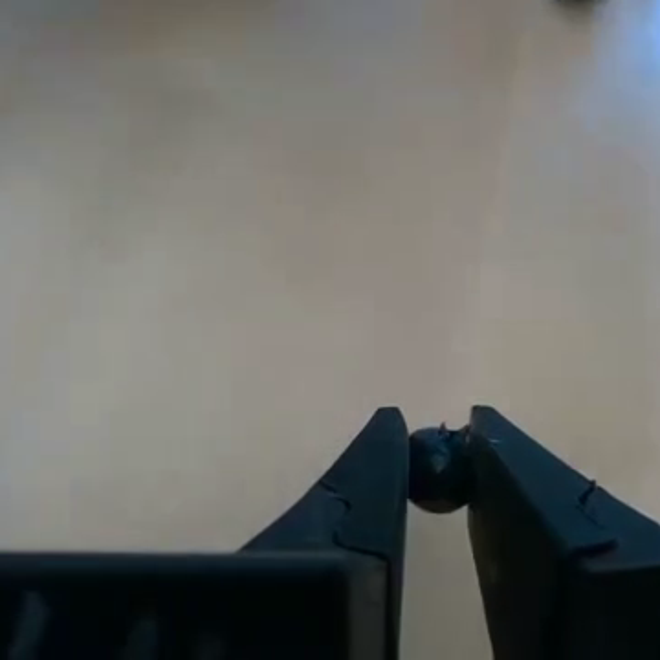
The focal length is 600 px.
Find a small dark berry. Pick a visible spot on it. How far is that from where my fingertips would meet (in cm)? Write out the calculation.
Where the fingertips would meet: at (423, 439), depth ≈ 11.0 cm
Small dark berry: at (435, 470), depth ≈ 9.2 cm
Ahead = object depth − fingertip depth = 9.2 − 11.0 = -1.8 cm
Right of the fingertips ≈ 0.0 cm
Down from the fingertips ≈ 0.2 cm
Total distance = √(ahead² + right² + down²) = √((-1.8)² + 0.0² + 0.2²) = 1.8 cm
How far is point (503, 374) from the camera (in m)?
0.151
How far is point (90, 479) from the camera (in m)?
0.126
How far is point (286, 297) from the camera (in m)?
0.157
